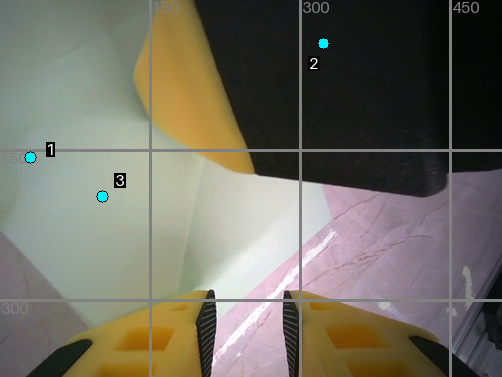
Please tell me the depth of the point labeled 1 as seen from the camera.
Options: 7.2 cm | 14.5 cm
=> 7.2 cm
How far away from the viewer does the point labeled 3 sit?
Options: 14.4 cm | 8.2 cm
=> 8.2 cm
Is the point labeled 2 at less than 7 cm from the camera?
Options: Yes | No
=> Yes
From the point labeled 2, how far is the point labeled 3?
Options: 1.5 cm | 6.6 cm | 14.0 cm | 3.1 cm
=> 6.6 cm
